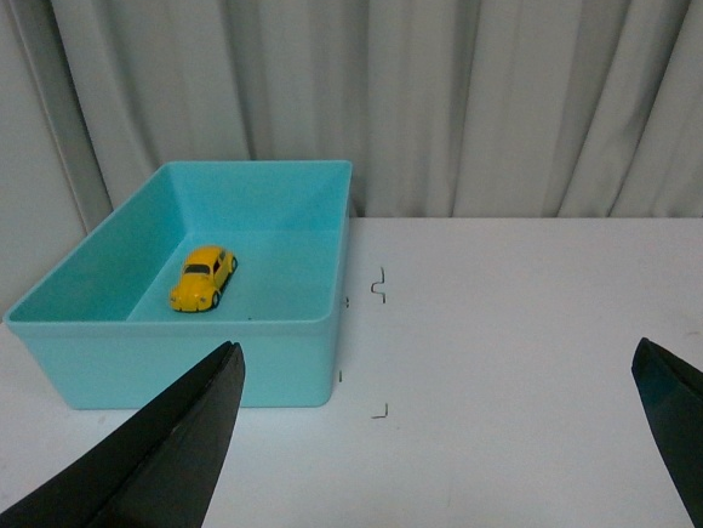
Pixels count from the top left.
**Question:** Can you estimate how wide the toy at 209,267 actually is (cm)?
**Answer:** 4.6 centimetres

